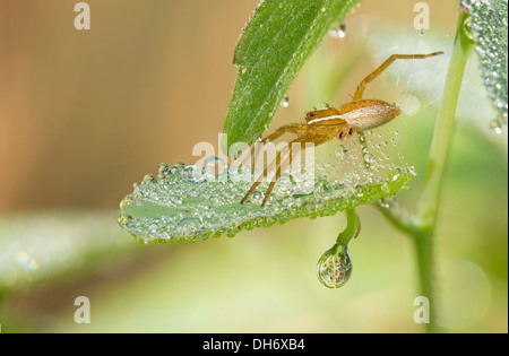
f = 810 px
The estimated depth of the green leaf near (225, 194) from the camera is 0.06 meters.
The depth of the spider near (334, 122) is 0.07 meters.
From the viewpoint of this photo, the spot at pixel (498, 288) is 0.09 meters away.
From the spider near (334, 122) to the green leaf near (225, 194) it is 0.02 meters.
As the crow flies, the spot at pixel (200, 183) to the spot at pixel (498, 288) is 0.05 meters.
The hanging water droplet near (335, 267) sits 0.06 meters from the camera.
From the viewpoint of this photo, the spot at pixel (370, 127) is 0.07 meters away.
